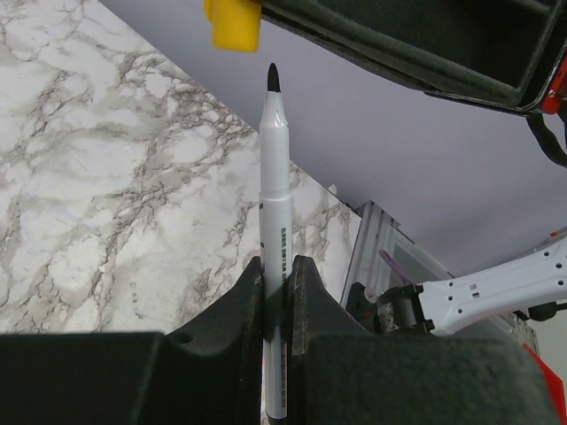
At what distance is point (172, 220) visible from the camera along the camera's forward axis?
512 mm

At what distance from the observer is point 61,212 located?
43.7 centimetres

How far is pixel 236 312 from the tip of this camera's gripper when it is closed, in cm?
6.0

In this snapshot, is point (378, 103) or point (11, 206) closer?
point (11, 206)

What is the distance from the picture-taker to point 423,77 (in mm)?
104

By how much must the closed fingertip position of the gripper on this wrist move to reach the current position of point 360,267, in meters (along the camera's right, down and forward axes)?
(0.137, 0.078, 0.528)

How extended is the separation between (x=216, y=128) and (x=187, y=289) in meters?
0.29

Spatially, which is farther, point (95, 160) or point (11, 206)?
point (95, 160)

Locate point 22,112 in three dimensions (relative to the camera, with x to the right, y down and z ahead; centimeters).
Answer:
(-31.0, -12.0, 46.9)

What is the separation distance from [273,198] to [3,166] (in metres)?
0.44

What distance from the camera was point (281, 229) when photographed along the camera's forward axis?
11.4cm

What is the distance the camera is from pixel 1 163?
426mm

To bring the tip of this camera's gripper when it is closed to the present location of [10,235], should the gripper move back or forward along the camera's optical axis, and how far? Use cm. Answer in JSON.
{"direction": "forward", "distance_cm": 24.7}

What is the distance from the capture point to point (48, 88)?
0.51m

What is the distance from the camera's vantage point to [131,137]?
0.54m

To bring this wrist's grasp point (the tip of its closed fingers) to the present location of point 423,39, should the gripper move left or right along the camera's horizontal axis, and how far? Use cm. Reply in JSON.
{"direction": "right", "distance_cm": 3.7}

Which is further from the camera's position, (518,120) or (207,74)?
(207,74)

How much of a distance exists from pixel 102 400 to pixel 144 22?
30.05 inches

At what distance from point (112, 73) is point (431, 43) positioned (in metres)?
0.58

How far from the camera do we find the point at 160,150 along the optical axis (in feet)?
1.84

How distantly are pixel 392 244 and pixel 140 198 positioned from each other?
0.50 m

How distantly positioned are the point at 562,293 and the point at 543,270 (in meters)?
0.03

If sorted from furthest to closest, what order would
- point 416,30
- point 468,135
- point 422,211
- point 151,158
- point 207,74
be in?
point 422,211, point 207,74, point 468,135, point 151,158, point 416,30

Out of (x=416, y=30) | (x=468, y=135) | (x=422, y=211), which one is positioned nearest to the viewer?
(x=416, y=30)

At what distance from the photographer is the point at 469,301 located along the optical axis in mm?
446

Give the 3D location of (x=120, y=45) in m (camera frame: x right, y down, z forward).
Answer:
(-0.256, -0.264, 0.618)

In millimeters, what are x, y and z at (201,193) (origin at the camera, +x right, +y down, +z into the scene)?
(-118, -27, 563)
